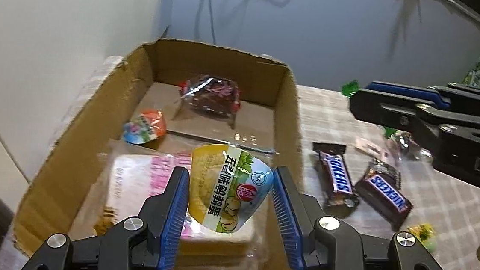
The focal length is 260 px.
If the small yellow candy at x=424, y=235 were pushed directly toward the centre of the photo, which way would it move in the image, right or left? Left.
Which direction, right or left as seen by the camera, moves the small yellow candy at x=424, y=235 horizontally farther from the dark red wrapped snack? Right.
